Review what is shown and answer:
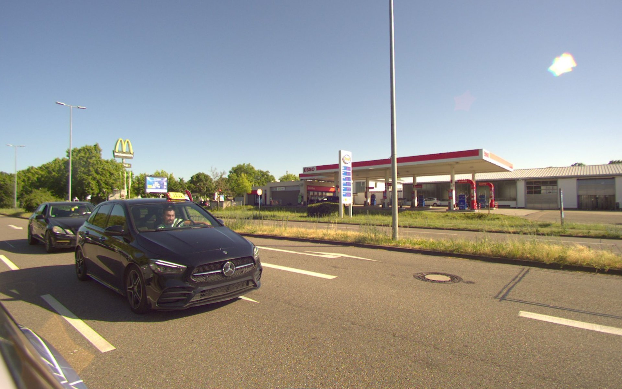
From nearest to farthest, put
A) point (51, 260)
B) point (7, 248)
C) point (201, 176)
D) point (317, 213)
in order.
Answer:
point (51, 260), point (7, 248), point (317, 213), point (201, 176)

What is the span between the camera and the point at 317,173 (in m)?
44.2

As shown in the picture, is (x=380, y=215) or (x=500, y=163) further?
(x=500, y=163)

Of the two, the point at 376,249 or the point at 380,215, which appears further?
the point at 380,215

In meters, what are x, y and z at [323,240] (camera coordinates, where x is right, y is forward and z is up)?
(0.57, 10.67, -1.51)

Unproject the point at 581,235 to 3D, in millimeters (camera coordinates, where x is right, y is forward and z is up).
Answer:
(13582, 15964, -2029)

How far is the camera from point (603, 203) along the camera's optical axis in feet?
141

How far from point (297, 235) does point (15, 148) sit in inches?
2386

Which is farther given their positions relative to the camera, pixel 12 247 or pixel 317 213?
pixel 317 213

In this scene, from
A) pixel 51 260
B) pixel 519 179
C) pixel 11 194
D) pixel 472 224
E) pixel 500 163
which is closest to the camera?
pixel 51 260

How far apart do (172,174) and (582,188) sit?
237 ft

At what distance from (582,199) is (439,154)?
26868 mm

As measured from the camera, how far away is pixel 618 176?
41409 millimetres

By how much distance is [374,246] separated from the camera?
9.45m

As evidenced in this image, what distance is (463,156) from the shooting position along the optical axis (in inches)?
1254

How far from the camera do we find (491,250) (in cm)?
770

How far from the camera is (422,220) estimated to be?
27.6m

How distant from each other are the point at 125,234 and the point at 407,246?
7.02 metres

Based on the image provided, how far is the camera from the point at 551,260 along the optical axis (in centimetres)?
692

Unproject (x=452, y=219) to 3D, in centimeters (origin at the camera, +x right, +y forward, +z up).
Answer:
(1296, 2858, -221)

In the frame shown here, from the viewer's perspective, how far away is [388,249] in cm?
912

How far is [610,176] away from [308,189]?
136 feet

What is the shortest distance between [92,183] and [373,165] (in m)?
73.3
